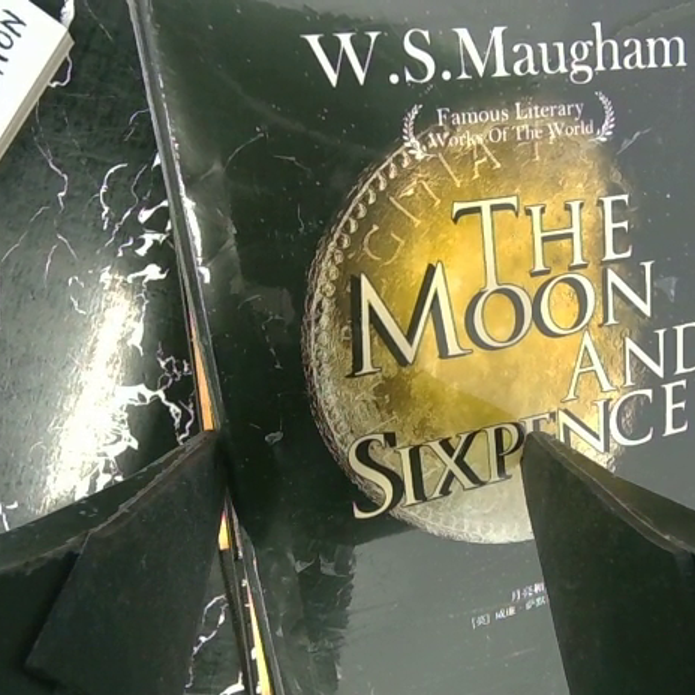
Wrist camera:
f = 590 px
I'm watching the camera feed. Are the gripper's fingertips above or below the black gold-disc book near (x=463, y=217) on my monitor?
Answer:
below
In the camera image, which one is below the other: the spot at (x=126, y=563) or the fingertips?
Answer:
the spot at (x=126, y=563)
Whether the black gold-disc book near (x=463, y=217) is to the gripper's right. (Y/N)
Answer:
Y
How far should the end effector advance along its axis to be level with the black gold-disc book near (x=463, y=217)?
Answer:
~3 centimeters
